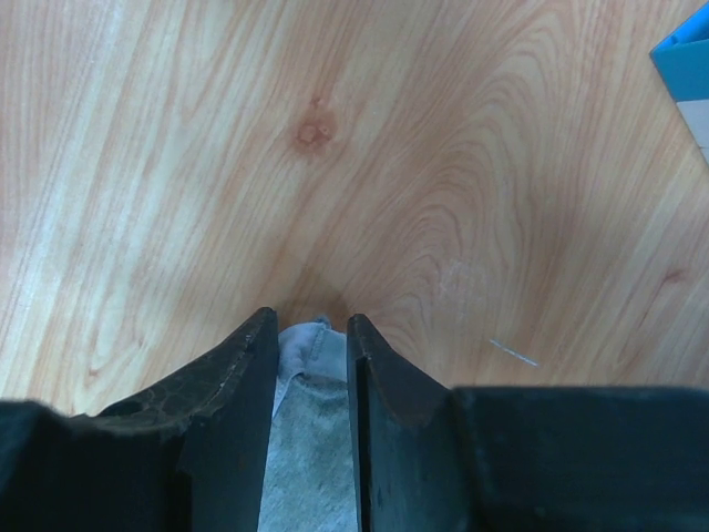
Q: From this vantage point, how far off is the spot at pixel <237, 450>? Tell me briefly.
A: Around 93 mm.
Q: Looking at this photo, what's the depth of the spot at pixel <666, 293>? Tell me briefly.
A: Around 180 mm.
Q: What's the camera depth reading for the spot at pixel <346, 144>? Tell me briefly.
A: I'd estimate 141 mm.
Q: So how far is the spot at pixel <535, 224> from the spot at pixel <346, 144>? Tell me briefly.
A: Straight line: 70 mm.
